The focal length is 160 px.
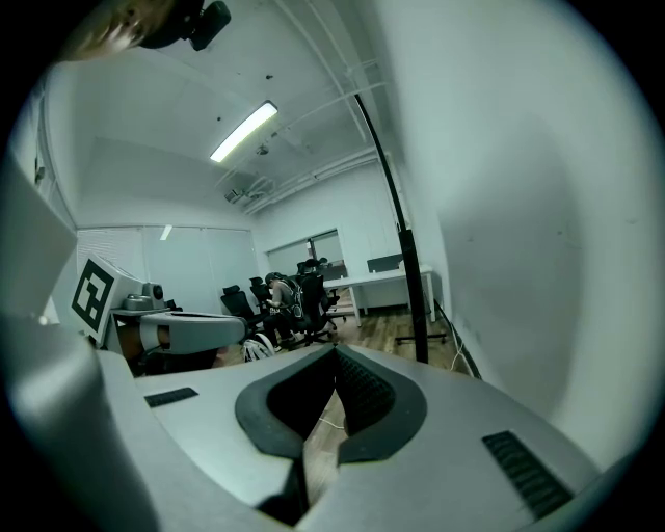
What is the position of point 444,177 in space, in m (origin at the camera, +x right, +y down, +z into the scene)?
(0.910, -0.735, 1.042)

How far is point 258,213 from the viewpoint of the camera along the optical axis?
3946mm

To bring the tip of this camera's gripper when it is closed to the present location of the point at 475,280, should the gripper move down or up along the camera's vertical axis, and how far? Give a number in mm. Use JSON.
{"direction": "down", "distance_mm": 48}

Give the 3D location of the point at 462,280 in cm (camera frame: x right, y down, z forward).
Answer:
(111.8, 12.4, 114.0)

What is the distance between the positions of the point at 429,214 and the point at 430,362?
5.807 ft

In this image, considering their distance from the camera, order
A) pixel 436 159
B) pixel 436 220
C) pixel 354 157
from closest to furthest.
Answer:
pixel 436 159, pixel 436 220, pixel 354 157

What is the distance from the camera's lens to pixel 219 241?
9.740 ft

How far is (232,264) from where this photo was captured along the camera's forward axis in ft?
10.320

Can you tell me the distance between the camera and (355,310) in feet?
8.088

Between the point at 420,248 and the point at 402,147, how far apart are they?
1848 mm

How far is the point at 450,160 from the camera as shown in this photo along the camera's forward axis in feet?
2.719

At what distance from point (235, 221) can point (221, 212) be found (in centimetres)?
39.1

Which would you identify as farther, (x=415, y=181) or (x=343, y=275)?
(x=343, y=275)

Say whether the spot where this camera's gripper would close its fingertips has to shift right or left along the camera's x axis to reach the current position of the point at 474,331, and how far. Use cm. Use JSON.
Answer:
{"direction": "right", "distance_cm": 110.1}

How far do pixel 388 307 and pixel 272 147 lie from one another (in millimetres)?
3943

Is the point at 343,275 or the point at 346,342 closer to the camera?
the point at 346,342

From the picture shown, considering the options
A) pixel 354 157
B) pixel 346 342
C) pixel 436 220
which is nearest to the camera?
pixel 436 220

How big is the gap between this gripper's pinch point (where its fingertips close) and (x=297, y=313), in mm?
1943

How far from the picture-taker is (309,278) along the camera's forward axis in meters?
1.869

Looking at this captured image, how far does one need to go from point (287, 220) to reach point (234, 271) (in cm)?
169.3

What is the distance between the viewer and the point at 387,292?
2823 millimetres

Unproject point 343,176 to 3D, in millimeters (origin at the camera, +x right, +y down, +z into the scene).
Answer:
(187, -1847, 2971)

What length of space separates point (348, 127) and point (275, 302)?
3.420m

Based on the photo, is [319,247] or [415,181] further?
[319,247]

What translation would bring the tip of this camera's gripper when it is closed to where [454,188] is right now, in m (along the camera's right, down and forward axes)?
(0.897, -0.625, 0.819)

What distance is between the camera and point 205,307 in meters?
2.455

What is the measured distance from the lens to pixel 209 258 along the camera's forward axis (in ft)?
8.910
